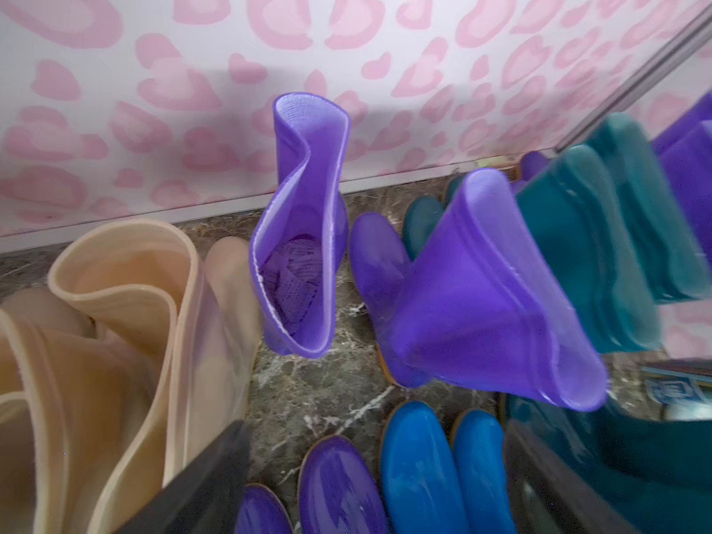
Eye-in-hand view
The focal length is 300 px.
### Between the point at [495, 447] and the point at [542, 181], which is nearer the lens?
The point at [542, 181].

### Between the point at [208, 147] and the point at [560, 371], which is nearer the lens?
The point at [560, 371].

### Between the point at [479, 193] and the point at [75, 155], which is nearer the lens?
The point at [479, 193].

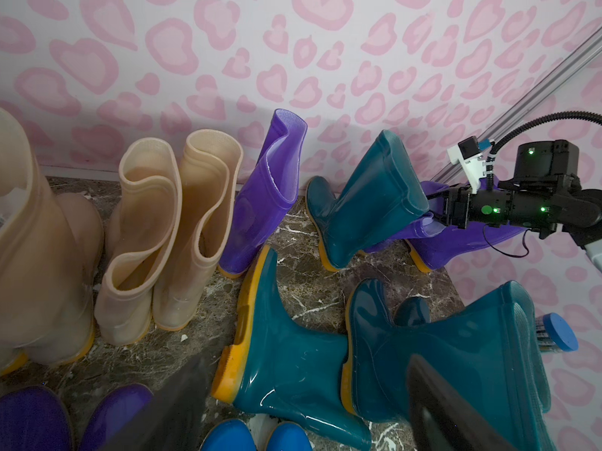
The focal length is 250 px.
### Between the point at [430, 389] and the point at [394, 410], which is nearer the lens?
The point at [430, 389].

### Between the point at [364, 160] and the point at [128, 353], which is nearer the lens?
The point at [128, 353].

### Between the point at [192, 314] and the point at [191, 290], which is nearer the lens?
The point at [191, 290].

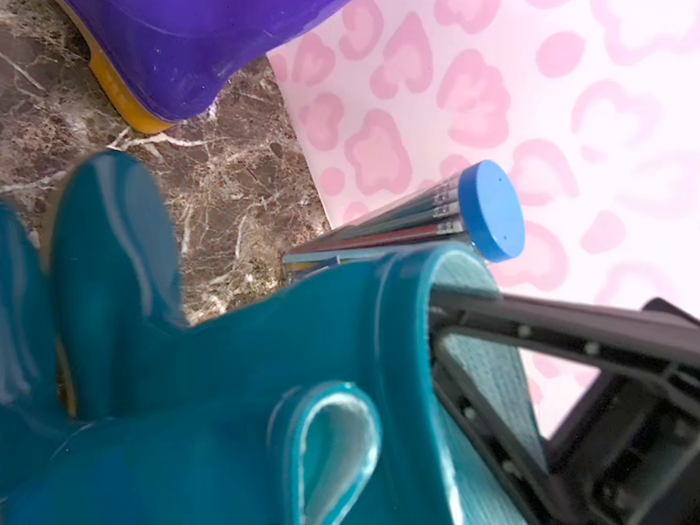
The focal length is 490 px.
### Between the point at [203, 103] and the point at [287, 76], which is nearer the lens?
The point at [203, 103].

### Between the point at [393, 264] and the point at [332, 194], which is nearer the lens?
The point at [393, 264].

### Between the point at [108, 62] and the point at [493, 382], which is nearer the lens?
The point at [493, 382].

